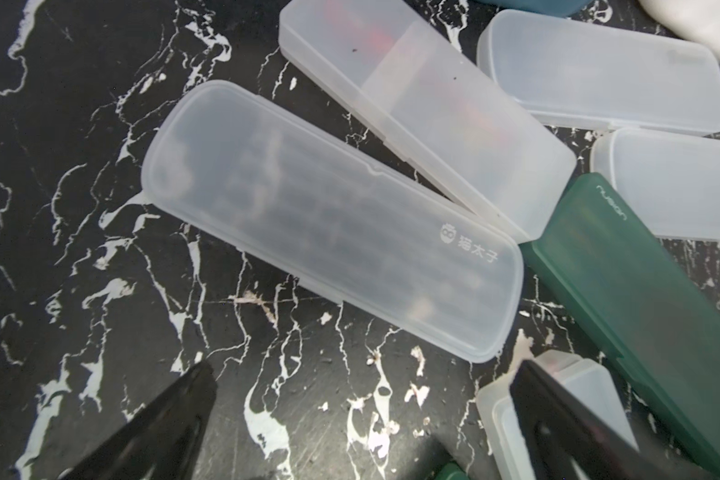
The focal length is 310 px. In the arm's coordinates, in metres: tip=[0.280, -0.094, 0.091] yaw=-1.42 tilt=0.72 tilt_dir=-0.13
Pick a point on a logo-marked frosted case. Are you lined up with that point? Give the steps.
Logo-marked frosted case: at (331, 217)
Going straight down, the gripper lands at: (332, 331)
Offset right in the picture ≈ -0.004 m
Offset up in the picture ≈ 0.059 m
Picture right, in the arm's axes = (cos(yaw), sin(yaw)) = (cos(-1.42), sin(-1.42)) = (0.150, -0.989)
Picture up, in the arm's axes = (-sin(yaw), cos(yaw)) = (0.989, 0.150)
Move = offset right · picture right + offset up · picture up = -0.004 · (0.150, -0.989) + 0.059 · (0.989, 0.150) = (0.058, 0.013) m
New position = tip + move = (0.280, -0.094) + (0.058, 0.013) = (0.338, -0.081) m
Length of the move = √(0.058² + 0.013²) = 0.059 m
Lined up (within 0.02 m)? 0.059 ≥ 0.02, so no
